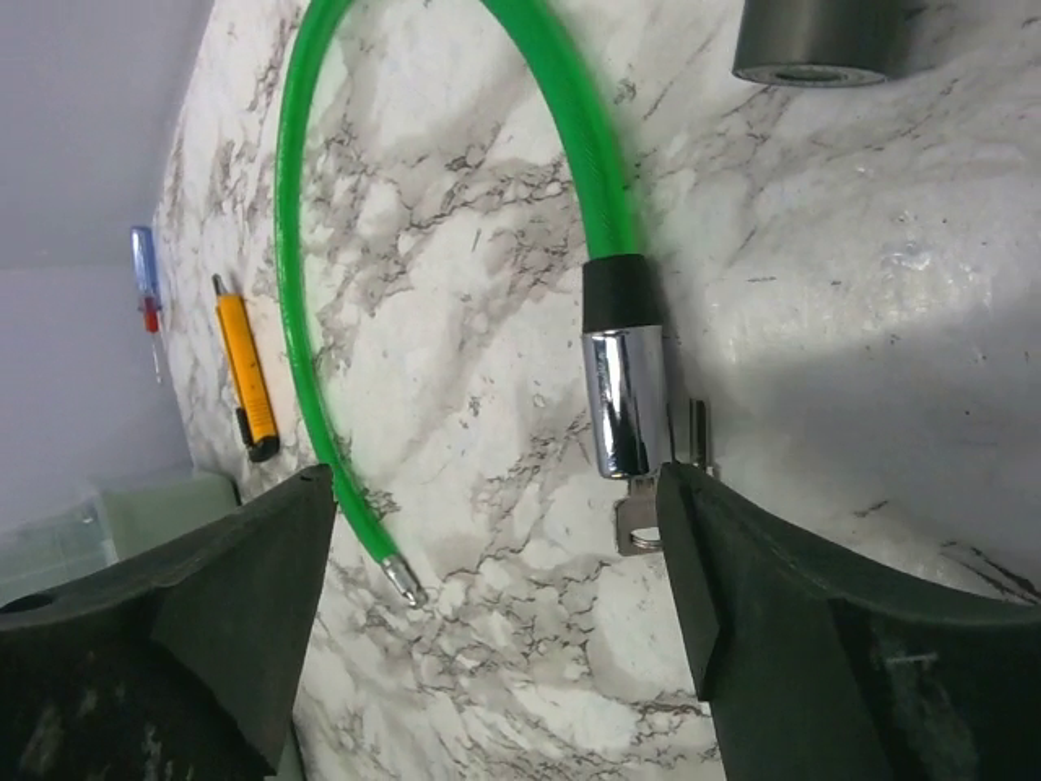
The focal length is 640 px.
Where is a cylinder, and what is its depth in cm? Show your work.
Location: (792, 41)
Edge pixels: (739, 43), (897, 43)
Size in the image = 897 - 739 = 158 px
Actual size ~ 2.7 cm
Distance = focal length * actual size / size in the image = 640 * 2.7 / 158 = 10.9 cm
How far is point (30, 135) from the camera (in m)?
0.505
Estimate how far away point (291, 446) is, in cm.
45.5
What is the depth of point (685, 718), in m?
0.200
